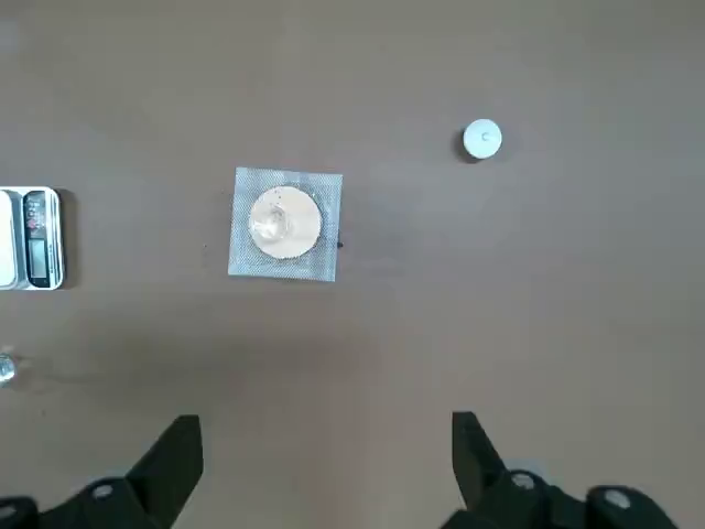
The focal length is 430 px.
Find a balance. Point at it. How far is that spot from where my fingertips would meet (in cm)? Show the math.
Where the fingertips would meet: at (330, 415), depth: about 15.6 cm
Balance: at (30, 215), depth: about 60.7 cm
Forward = object depth - fingertip depth = 60.7 - 15.6 = 45.1 cm
Right of the fingertips: about -45.6 cm
Down from the fingertips: about -12.8 cm
Total distance = sqrt(forward^2 + right^2 + down^2) = sqrt(45.1^2 + (-45.6)^2 + (-12.8)^2) = 65.4 cm
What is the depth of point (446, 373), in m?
0.636
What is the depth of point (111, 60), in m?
0.610
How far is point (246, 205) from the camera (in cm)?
49.9
